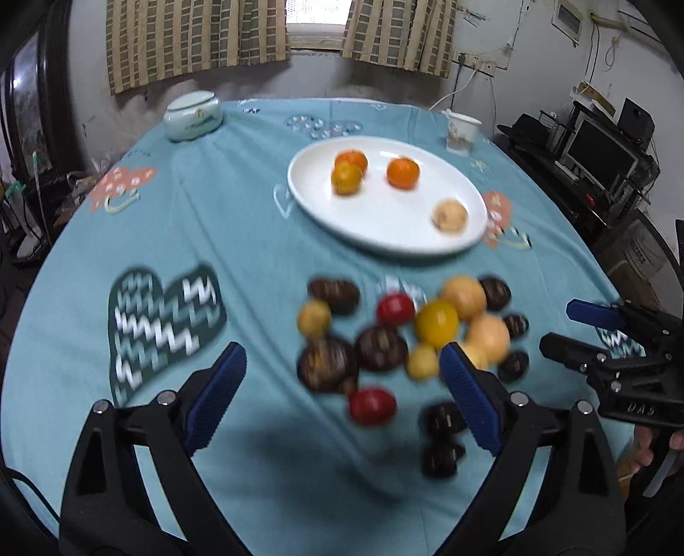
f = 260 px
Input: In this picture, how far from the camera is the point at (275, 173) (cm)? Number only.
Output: 34.6
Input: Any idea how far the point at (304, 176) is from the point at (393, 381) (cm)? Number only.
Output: 25.5
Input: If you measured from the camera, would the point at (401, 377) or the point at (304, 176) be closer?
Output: point at (401, 377)
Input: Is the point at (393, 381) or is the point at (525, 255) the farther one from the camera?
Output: point at (525, 255)
